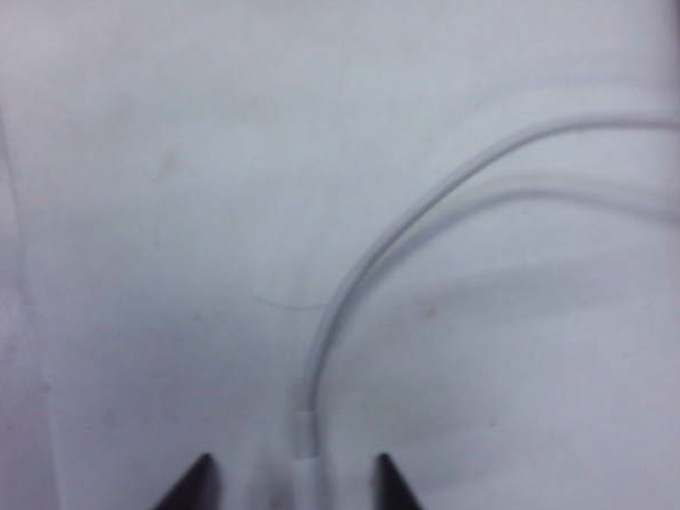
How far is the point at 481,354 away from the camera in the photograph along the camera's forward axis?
142 mm

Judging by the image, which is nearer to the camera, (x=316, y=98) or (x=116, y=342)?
(x=116, y=342)

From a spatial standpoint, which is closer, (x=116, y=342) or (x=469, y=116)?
(x=116, y=342)

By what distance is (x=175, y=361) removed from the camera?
0.126 m

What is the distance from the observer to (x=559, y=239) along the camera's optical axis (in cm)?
15.6

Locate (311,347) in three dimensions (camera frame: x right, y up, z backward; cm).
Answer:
(-0.7, -2.4, -13.4)

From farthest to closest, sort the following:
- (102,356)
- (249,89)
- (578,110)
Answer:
(578,110) → (249,89) → (102,356)

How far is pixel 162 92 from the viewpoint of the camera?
0.143 meters

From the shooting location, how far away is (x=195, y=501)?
3.19 inches

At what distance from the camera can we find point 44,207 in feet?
0.427

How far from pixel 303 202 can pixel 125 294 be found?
0.051 metres

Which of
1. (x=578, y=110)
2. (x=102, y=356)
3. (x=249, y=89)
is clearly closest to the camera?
(x=102, y=356)

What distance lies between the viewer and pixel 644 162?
0.556 ft

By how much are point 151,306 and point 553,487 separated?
4.51 inches

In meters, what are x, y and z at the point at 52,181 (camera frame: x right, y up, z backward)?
(-0.073, 0.019, -0.132)

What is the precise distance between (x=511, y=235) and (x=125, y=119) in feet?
0.371

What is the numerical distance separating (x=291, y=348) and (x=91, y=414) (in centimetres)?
4.8

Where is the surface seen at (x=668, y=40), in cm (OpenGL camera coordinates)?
(11.3, 7.4, -17.7)

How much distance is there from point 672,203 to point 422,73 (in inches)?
3.61

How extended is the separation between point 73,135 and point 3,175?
0.063 feet

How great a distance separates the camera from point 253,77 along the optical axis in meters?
0.149

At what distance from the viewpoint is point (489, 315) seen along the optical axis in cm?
14.5
